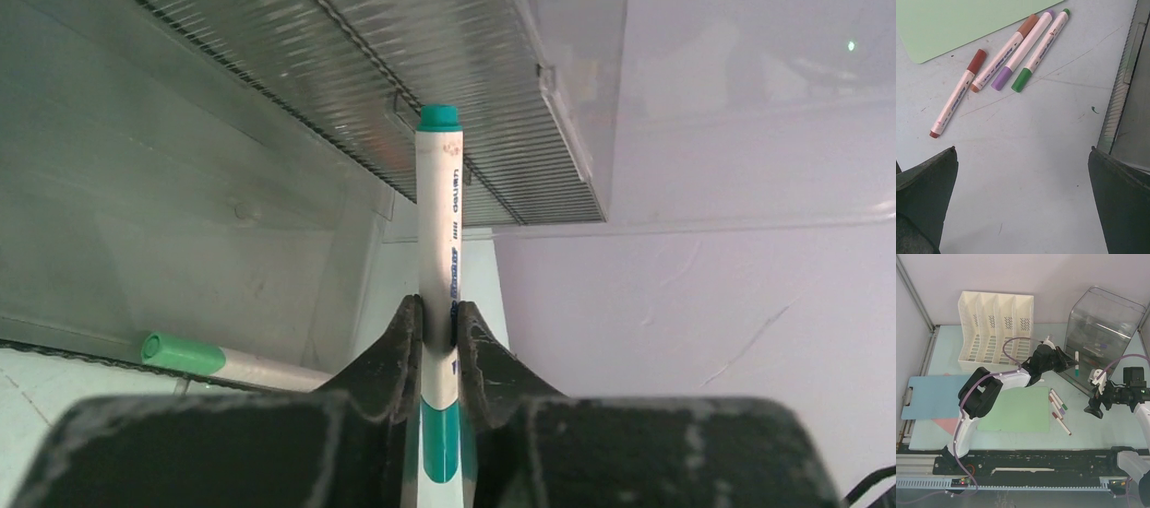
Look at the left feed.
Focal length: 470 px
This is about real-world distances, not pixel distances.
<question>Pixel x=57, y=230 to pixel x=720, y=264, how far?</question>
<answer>Approximately 56.2 centimeters.</answer>
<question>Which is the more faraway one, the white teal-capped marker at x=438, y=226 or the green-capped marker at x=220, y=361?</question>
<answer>The green-capped marker.</answer>
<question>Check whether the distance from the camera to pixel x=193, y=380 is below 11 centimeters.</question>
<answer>Nope.</answer>
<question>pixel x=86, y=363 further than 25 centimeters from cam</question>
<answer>Nope.</answer>
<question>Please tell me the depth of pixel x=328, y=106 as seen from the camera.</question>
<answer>Approximately 17.8 centimeters.</answer>
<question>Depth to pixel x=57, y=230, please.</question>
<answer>Approximately 15.8 centimeters.</answer>
